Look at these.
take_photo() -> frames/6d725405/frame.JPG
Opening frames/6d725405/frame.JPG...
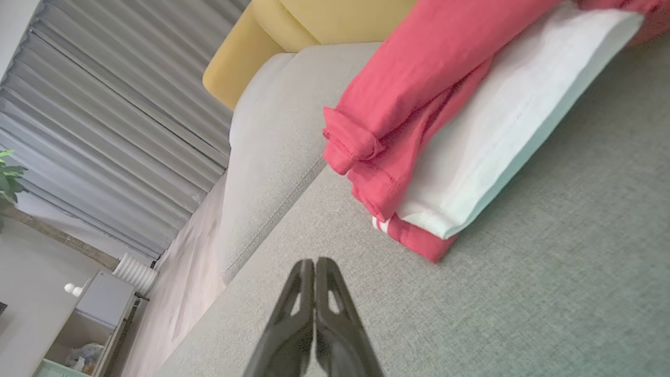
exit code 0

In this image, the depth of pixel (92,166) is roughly 3.4 m.
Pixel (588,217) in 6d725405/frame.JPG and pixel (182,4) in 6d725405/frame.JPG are 3.7 m apart.
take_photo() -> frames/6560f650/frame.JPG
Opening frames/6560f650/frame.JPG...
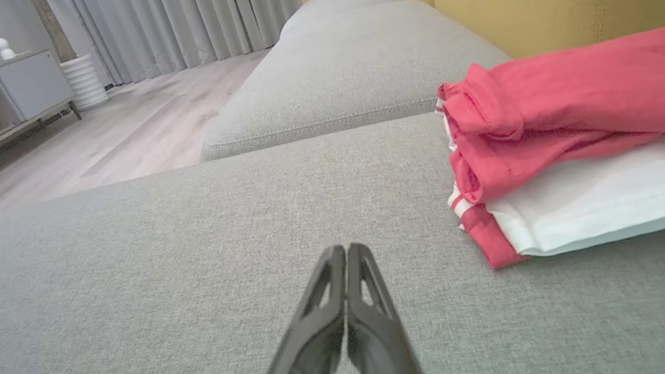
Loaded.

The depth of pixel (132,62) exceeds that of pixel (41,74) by 1.1 m.
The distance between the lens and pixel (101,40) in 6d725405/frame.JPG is 3.1 m.
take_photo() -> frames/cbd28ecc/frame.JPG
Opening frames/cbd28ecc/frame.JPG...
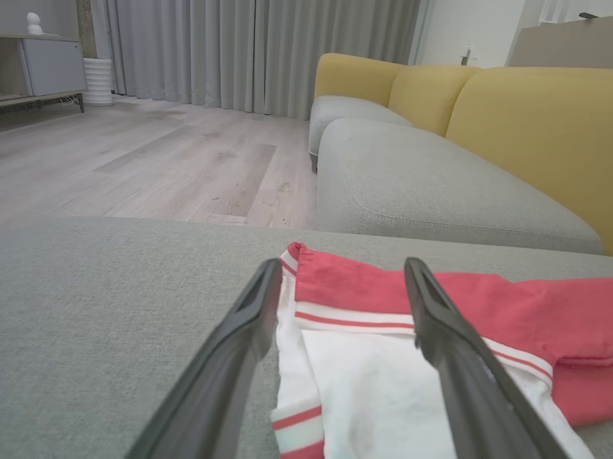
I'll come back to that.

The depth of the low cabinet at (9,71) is 1.9 m.
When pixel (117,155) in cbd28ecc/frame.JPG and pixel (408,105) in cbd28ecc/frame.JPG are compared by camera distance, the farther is pixel (408,105) in cbd28ecc/frame.JPG.
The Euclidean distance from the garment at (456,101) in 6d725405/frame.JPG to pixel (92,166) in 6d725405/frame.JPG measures 4.1 m.
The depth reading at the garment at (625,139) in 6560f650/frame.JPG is 0.2 m.
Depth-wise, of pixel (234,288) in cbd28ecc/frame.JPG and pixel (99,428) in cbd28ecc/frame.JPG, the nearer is pixel (99,428) in cbd28ecc/frame.JPG.
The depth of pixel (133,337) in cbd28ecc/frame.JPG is 0.2 m.
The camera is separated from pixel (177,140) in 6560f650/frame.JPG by 1.8 m.
